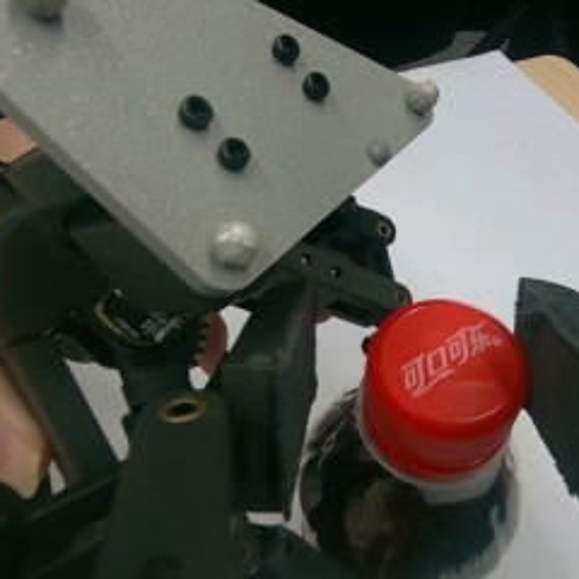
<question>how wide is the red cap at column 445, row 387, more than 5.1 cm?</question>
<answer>no</answer>
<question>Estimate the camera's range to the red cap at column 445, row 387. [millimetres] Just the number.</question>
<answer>90</answer>
